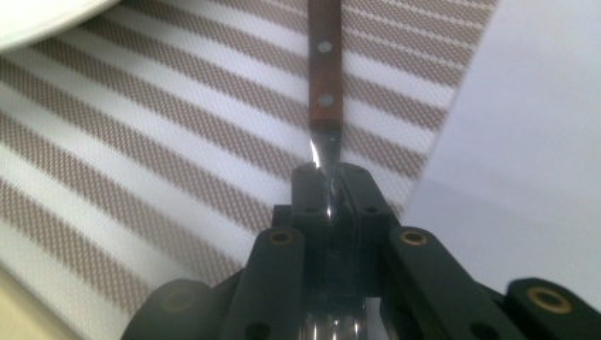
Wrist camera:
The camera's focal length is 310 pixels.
Question: Tell me the distance between the camera and the point at x=125, y=170.
Answer: 12.7 cm

Question: What's the range from the camera to the point at x=109, y=54?
Answer: 15.3 cm

Question: Not the pixel distance, the real one: how far is the point at x=125, y=170 from the point at x=179, y=214?
Answer: 3.2 cm

Question: Answer this for the image: the point at x=88, y=269 closer to the camera than the point at x=501, y=41? True or false?
Answer: True

Question: How distant is the point at x=321, y=53 from the point at x=523, y=160?
Answer: 8.9 cm

Question: Need depth of the point at x=179, y=214 from the camera.
Answer: 11.8 cm

Question: Straight-line distance, the point at x=109, y=54 to the point at x=88, y=269?
Answer: 10.4 cm

